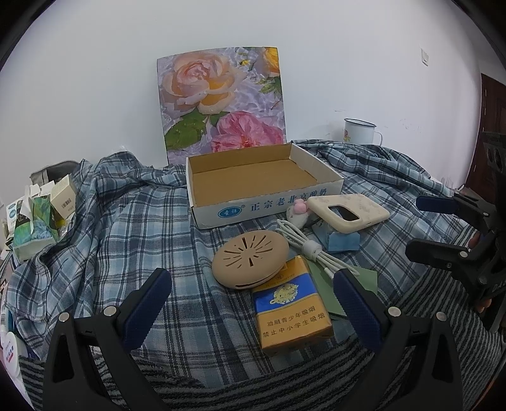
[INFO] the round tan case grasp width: 8 centimeters.
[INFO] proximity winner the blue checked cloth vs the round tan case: The round tan case.
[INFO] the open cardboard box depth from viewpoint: 25 centimeters.
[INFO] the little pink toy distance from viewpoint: 24 centimeters.
